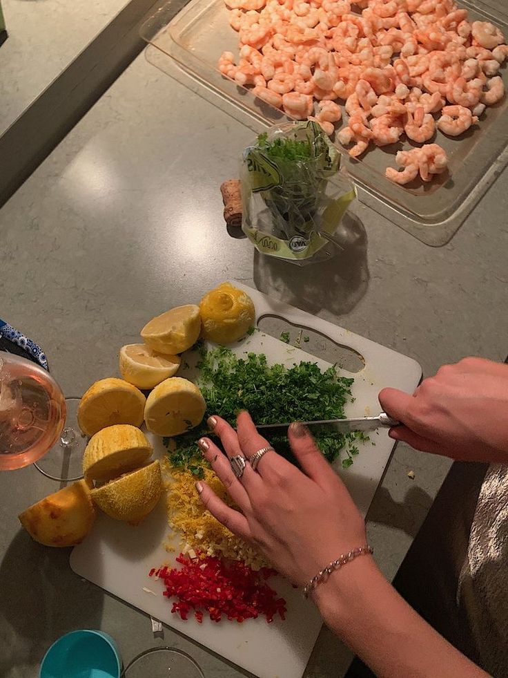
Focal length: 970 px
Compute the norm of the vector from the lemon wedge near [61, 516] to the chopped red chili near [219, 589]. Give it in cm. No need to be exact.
Best guess: 16 centimeters.
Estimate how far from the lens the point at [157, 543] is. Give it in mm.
Around 927 millimeters.
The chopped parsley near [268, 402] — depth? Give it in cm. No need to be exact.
I'd say 95 centimeters.
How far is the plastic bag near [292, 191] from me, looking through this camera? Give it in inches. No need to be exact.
I'd say 39 inches.
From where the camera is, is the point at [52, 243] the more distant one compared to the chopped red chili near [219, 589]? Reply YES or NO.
YES.
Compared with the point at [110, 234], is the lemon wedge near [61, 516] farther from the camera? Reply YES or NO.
NO.
